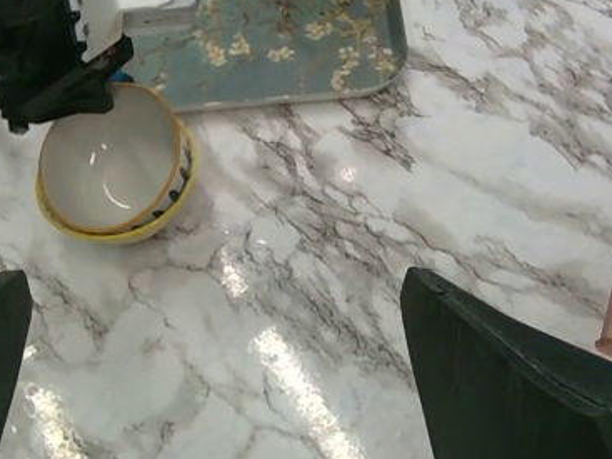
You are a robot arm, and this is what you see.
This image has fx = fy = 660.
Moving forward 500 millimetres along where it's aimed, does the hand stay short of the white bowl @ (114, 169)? No
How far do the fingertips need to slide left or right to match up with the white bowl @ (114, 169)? 9.4 centimetres to the left
